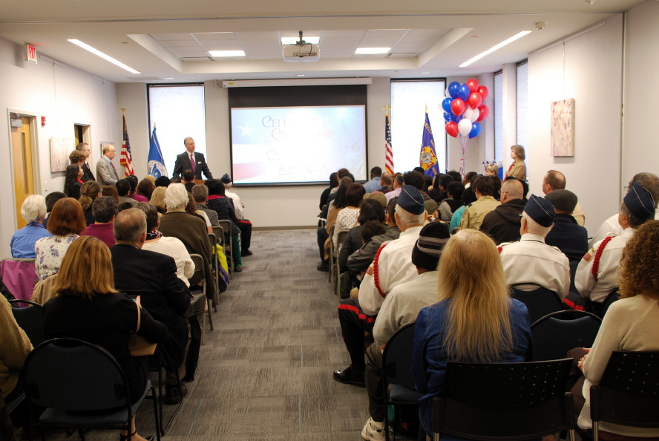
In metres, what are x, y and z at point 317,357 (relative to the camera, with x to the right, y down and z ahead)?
(-0.10, 1.07, 4.47)

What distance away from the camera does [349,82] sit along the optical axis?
11908 millimetres

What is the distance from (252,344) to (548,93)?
6.57 m

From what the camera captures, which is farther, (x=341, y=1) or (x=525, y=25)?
(x=525, y=25)

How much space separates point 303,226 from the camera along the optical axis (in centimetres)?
1244

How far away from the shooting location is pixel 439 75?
12280 mm

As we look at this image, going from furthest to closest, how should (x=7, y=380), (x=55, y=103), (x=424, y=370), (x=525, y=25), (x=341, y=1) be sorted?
1. (x=55, y=103)
2. (x=525, y=25)
3. (x=341, y=1)
4. (x=7, y=380)
5. (x=424, y=370)

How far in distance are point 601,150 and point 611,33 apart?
146cm

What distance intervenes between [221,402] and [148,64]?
24.6 feet

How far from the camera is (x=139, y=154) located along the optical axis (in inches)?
486

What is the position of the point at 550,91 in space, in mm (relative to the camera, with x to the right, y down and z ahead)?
(3416, -1994, 8947)

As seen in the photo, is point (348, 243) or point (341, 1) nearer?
point (348, 243)

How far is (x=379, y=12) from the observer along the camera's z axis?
655 centimetres

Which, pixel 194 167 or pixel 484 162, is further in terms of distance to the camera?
pixel 484 162

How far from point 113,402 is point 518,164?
760 centimetres

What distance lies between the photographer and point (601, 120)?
752 centimetres

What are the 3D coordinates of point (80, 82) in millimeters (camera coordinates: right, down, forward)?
(-4401, -2446, 10025)

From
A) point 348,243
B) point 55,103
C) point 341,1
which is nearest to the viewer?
point 348,243

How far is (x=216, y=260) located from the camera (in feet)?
18.3

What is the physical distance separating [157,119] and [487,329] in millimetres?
11553

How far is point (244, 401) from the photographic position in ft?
12.1

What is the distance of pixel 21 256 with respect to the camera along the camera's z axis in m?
4.00

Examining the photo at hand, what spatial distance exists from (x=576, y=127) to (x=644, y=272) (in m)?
6.74
